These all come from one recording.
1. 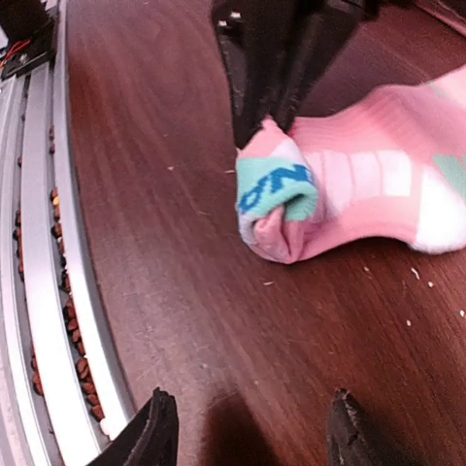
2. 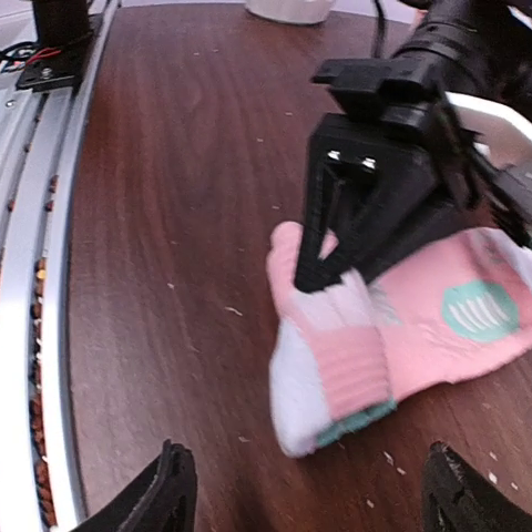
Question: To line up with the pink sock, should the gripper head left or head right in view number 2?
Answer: Right.

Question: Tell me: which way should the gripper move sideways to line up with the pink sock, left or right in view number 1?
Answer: Right.

